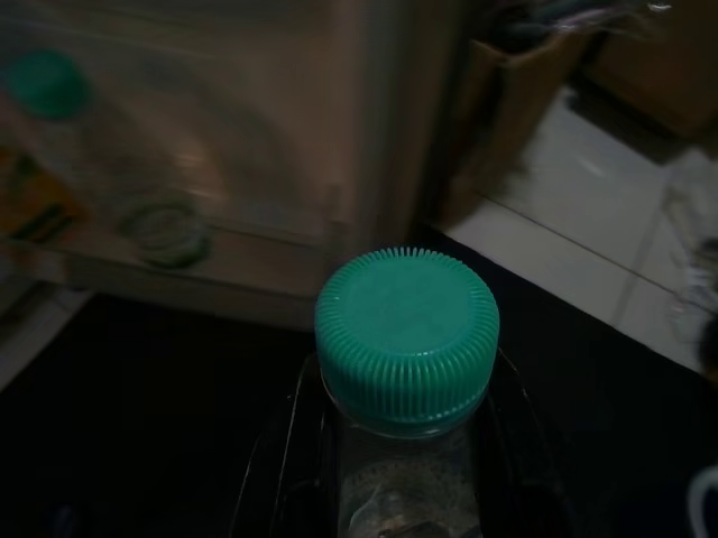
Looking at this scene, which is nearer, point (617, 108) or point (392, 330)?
point (392, 330)

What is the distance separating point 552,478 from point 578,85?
0.935 m

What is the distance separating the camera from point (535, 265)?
67.5 centimetres

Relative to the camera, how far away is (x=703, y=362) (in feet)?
1.998

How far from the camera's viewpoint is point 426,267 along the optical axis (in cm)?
7.7

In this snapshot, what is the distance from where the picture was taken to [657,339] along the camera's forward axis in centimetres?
62.6

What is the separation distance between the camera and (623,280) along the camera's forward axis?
2.192 ft

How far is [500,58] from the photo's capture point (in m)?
0.458

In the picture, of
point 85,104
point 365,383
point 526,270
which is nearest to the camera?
point 365,383

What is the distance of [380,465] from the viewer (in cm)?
8.3

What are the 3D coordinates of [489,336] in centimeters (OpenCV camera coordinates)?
(2.0, 1.1, 6.9)

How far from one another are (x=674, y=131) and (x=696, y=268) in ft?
0.853

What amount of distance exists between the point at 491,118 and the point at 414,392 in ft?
1.809

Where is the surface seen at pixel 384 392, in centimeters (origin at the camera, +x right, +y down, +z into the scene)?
(0.4, 1.8, 6.4)

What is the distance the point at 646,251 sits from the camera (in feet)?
2.272

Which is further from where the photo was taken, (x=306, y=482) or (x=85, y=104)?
(x=85, y=104)

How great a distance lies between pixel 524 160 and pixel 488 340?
2.528 feet

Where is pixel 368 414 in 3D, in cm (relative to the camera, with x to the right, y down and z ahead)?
(0.2, 2.3, 7.0)

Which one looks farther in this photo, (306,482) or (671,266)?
(671,266)

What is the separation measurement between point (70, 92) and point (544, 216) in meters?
0.662

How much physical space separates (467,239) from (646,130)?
422 millimetres

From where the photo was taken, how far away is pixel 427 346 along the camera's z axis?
0.214ft

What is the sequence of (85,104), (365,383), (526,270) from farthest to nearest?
(526,270) > (85,104) > (365,383)
